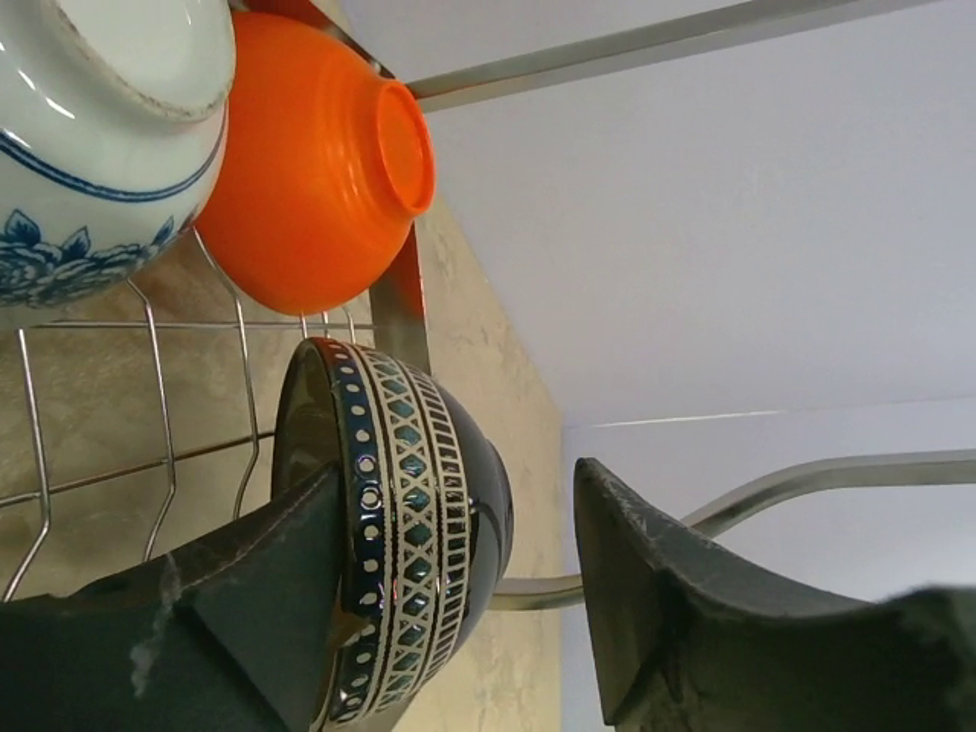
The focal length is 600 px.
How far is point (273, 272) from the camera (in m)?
0.203
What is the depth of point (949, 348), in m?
0.785
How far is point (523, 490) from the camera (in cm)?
73.9
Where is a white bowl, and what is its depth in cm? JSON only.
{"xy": [113, 84], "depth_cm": 10.1}
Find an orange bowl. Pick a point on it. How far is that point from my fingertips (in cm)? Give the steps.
Where the fingertips would meet: pixel (462, 471), depth ≈ 14.8 cm
Orange bowl: pixel (324, 189), depth ≈ 19.3 cm
Ahead = object depth - fingertip depth = 19.3 - 14.8 = 4.5 cm
Right of the fingertips ≈ -4.8 cm
Down from the fingertips ≈ -8.4 cm
Distance = √(ahead² + right² + down²) = √(4.5² + (-4.8)² + (-8.4)²) = 10.7 cm
